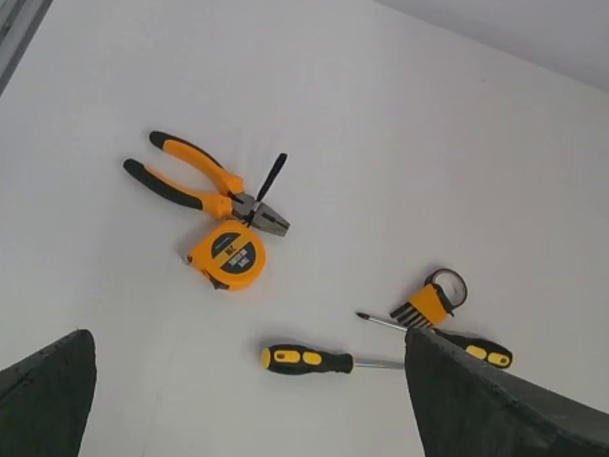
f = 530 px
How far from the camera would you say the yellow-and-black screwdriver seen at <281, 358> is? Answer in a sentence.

The yellow-and-black screwdriver seen at <281, 358> sits 438 millimetres from the camera.

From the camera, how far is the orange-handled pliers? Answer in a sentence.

The orange-handled pliers has a depth from the camera of 489 millimetres.

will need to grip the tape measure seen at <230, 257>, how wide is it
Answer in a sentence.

The width of the tape measure seen at <230, 257> is 58 millimetres.

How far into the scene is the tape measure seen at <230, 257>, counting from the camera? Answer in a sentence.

The estimated depth of the tape measure seen at <230, 257> from the camera is 465 millimetres.

